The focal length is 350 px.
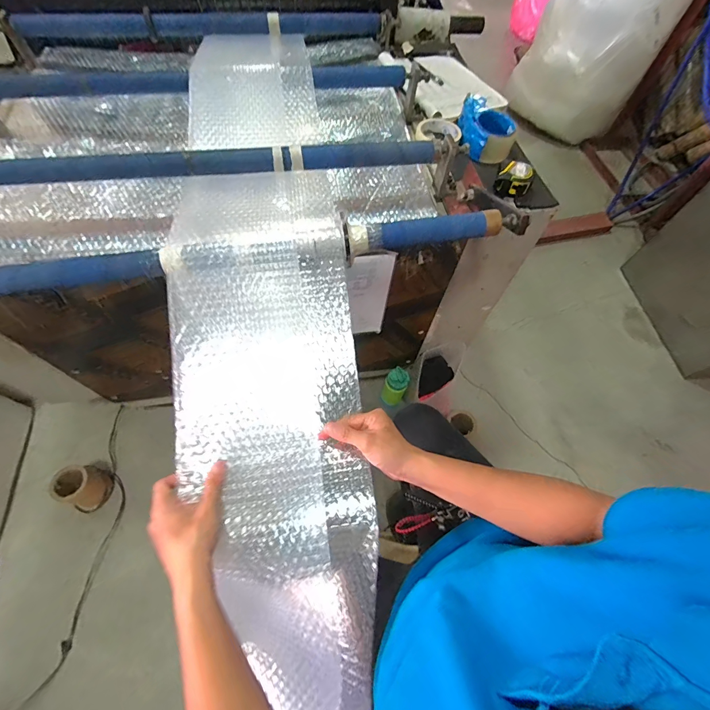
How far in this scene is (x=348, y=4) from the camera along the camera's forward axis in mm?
906

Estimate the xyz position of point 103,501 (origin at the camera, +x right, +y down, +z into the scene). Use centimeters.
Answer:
(-78.4, 45.5, 107.7)

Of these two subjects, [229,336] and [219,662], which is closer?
[219,662]

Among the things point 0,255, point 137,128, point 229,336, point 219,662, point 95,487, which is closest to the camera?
point 219,662

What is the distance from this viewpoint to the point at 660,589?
0.20m

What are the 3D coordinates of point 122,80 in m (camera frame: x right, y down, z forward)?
(-0.554, -0.654, 0.823)

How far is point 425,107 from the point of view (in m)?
0.78

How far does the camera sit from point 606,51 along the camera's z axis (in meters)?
1.74

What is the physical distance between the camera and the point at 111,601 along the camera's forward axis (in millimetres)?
999

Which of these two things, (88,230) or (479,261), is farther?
(479,261)

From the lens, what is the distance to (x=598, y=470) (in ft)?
3.91

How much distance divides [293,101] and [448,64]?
1.818 ft

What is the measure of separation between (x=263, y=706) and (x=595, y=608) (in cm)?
29.3

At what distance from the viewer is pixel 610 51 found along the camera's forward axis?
1737 mm

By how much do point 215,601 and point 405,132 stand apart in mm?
863

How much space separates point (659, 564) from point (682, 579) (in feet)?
0.05

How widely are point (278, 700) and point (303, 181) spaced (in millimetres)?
728

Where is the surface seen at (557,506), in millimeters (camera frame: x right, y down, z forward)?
(206, 154, 351)

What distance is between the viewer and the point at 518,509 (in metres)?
0.37

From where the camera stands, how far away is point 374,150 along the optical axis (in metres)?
0.57

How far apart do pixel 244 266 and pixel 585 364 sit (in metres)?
1.48

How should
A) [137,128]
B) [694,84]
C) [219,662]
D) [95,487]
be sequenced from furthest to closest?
[694,84]
[95,487]
[137,128]
[219,662]

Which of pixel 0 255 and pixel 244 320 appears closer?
pixel 244 320
